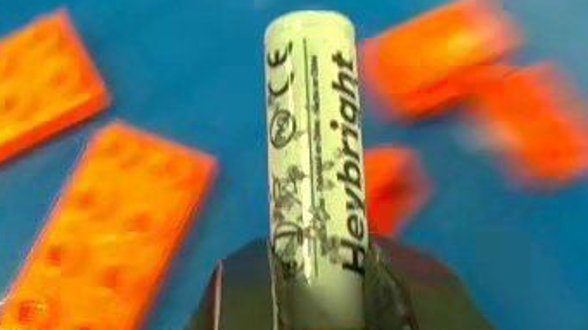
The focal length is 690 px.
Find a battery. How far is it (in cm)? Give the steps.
Position in the image: (313, 99)
Edges: (268, 179), (363, 176)
Size in the image = sqrt((363 - 268)^2 + (179 - 176)^2) = 95 px
Real size: about 1.4 cm
Distance from the camera = focal length * real size / size in the image = 690 * 1.4 / 95 = 10.2 cm
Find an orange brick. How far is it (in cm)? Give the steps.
Position in the image: (97, 263)
Edges: (50, 218), (163, 274)
Size in the image = sqrt((163 - 50)^2 + (274 - 218)^2) = 126 px
Real size: about 3.2 cm
Distance from the camera = focal length * real size / size in the image = 690 * 3.2 / 126 = 17.5 cm
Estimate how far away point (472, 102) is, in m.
0.17
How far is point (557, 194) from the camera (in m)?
0.16
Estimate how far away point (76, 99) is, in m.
0.18
